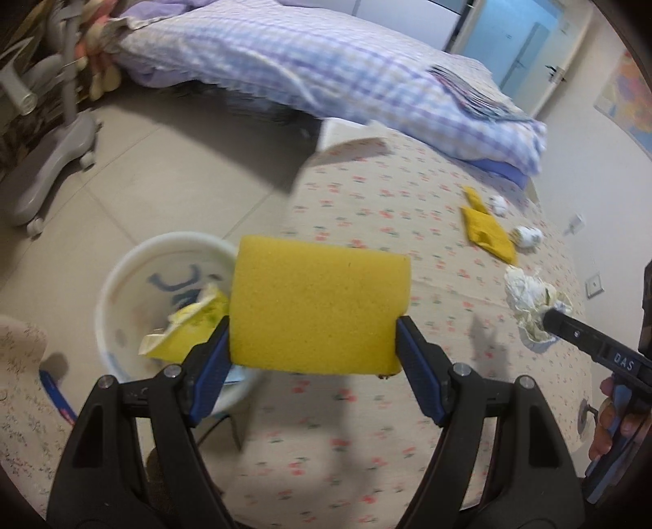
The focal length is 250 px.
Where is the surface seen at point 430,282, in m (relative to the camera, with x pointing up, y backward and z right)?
(-0.029, -0.263, 0.130)

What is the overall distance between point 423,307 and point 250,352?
0.205 meters

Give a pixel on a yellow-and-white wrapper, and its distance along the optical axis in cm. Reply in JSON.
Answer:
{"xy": [191, 321], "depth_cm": 24.0}

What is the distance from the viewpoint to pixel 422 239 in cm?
29.3

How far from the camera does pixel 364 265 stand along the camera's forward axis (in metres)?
0.112

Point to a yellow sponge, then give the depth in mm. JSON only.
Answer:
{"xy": [319, 306], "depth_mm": 105}

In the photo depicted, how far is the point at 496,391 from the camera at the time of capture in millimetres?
58

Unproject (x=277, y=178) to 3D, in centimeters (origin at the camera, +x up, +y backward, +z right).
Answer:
(23.5, -72.5, -11.7)

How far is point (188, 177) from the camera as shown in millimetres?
656

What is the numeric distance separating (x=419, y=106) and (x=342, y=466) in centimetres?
55.7

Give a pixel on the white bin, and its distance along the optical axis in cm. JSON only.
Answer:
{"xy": [122, 285], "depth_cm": 21.0}

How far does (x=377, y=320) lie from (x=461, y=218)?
0.313 meters

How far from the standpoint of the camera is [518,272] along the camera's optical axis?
0.193m

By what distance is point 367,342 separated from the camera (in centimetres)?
10.3

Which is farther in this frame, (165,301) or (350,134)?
(350,134)

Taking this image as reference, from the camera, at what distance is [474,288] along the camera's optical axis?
27.5 cm

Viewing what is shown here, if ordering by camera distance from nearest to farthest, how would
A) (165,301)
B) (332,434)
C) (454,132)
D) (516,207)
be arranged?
(332,434)
(165,301)
(454,132)
(516,207)

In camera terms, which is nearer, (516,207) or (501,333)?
(501,333)

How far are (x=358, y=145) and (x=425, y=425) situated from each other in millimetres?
385

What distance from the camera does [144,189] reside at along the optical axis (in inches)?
23.71
